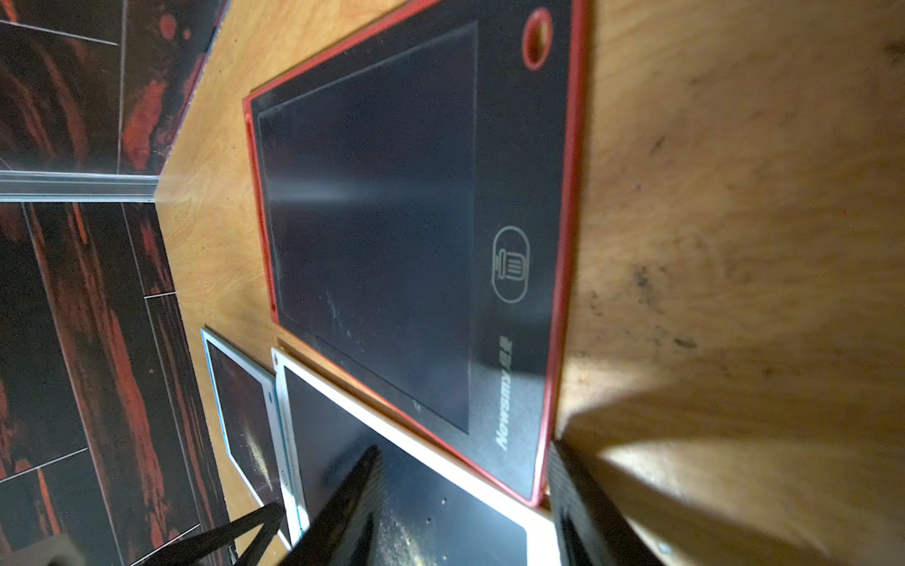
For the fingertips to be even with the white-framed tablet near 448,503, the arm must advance 17 mm.
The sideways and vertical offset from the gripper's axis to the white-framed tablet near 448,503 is 4 mm to the left and 48 mm down.
